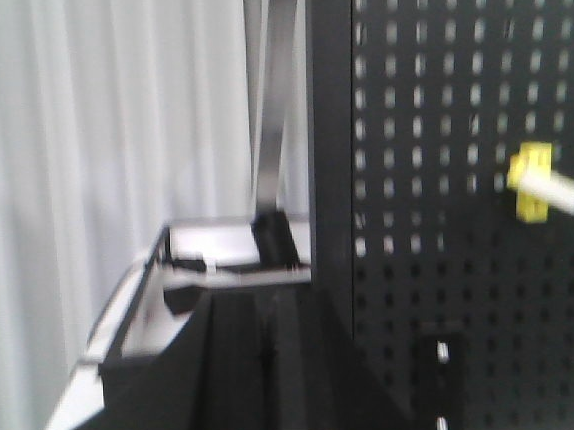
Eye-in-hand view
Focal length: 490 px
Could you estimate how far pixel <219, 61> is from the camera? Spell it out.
ninety-three centimetres

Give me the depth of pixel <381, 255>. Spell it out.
twenty-eight centimetres

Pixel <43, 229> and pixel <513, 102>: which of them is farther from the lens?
pixel <43, 229>

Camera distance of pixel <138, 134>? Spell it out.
ninety-six centimetres

